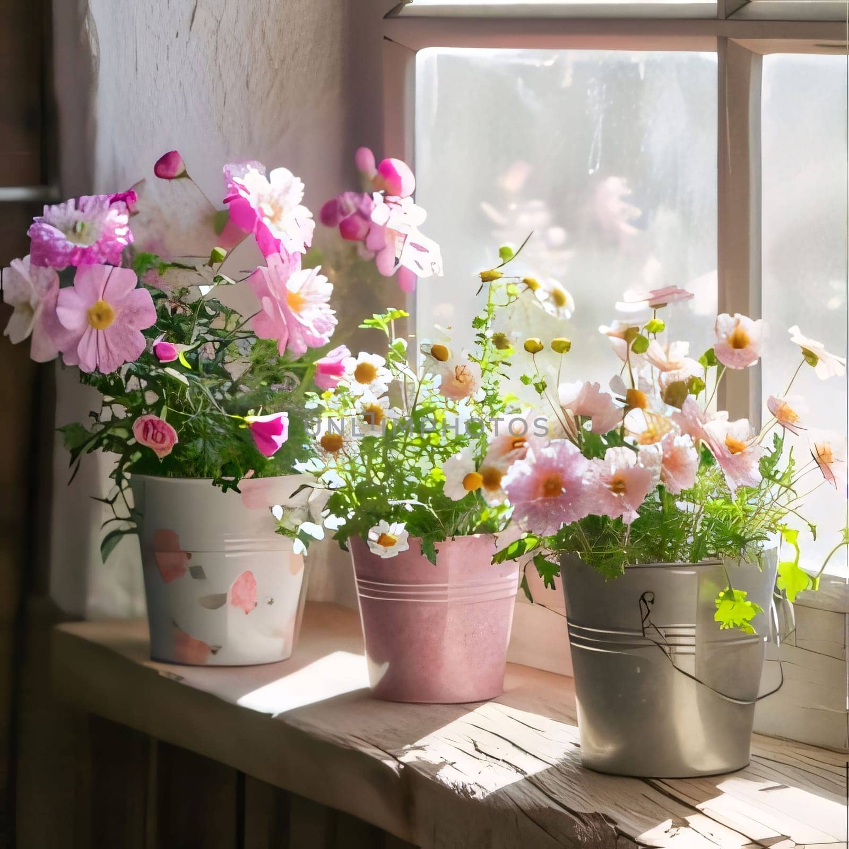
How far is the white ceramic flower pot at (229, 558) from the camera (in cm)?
209.2
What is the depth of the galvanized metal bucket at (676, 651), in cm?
187.6
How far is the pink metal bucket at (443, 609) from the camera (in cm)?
203.2
